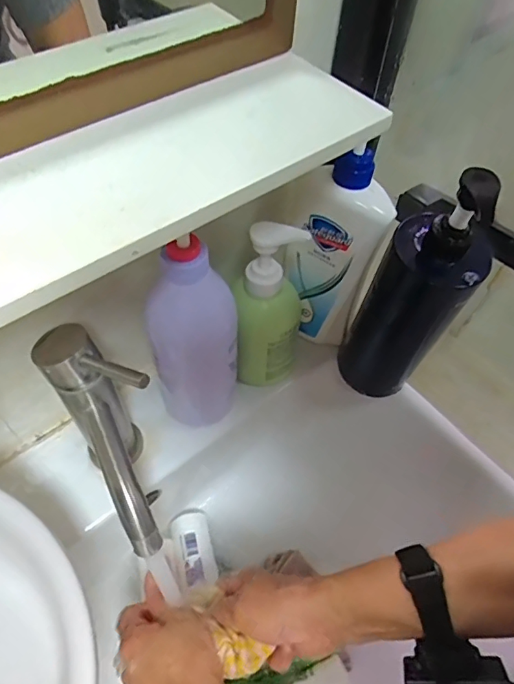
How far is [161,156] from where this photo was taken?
0.29m

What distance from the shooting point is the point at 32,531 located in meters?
0.35

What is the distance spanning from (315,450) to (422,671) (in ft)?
0.79

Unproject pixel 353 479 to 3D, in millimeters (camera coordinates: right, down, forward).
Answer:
(108, 154, 540)

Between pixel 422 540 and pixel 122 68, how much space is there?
507 millimetres

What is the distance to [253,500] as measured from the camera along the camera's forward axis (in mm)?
573

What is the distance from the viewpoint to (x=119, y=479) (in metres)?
0.37

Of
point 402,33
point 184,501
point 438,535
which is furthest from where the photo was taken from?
point 184,501

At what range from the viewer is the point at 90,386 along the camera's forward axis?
1.276ft

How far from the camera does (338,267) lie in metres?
0.50

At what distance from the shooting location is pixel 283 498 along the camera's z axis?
56.4 cm

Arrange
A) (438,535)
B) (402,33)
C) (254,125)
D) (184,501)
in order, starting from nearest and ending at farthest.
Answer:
(254,125) → (402,33) → (438,535) → (184,501)

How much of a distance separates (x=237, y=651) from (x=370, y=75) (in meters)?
0.50

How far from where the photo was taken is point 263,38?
0.34 m

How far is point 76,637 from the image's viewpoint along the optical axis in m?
0.33

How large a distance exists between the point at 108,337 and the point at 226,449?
19.7 cm

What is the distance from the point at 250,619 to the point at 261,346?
246 millimetres

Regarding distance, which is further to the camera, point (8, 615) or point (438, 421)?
point (438, 421)

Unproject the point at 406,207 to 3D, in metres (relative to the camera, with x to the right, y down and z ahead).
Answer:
(0.150, -0.135, 0.485)

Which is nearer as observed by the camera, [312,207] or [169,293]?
[169,293]

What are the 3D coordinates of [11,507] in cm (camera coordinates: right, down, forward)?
(-18.1, 12.2, 35.7)

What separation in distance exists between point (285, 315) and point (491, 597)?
0.28 m

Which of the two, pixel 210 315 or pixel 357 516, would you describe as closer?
pixel 210 315
